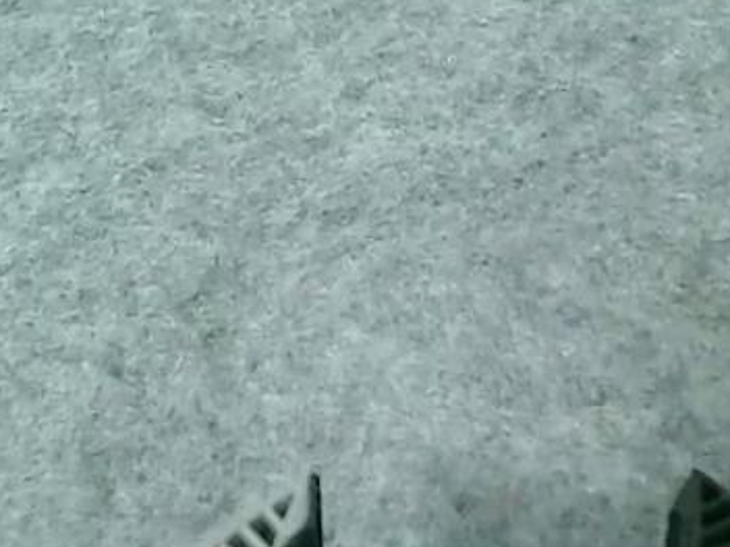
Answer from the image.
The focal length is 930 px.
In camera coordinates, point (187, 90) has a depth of 25 cm.
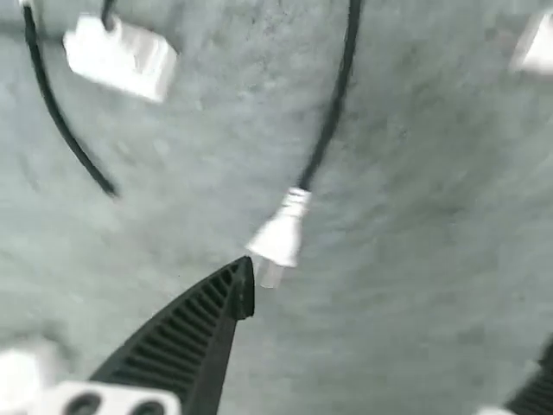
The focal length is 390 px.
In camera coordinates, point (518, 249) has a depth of 19 cm.
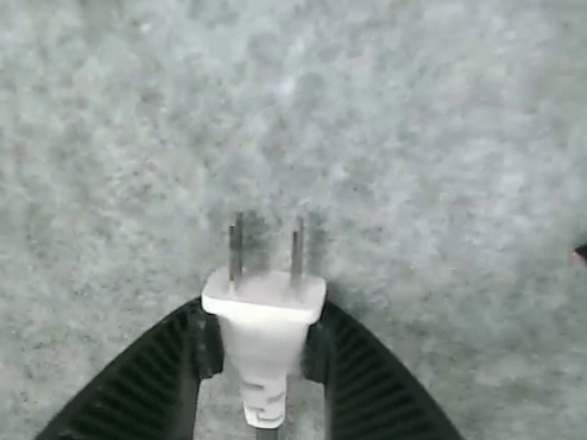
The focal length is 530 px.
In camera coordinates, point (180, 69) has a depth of 10 cm.
